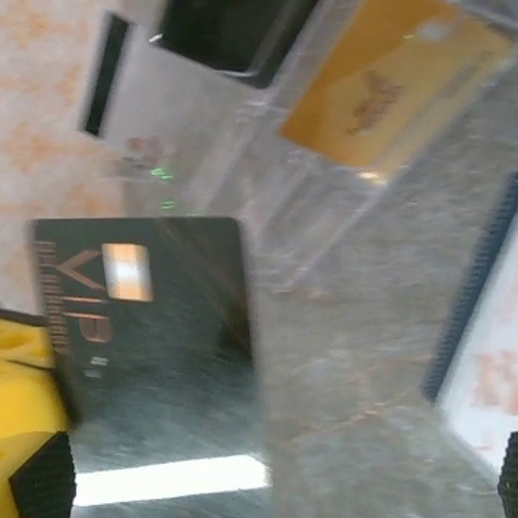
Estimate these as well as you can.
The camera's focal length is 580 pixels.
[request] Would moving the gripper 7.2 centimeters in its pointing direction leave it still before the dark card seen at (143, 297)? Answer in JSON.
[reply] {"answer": false}
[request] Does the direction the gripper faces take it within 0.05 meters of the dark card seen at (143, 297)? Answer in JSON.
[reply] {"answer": true}
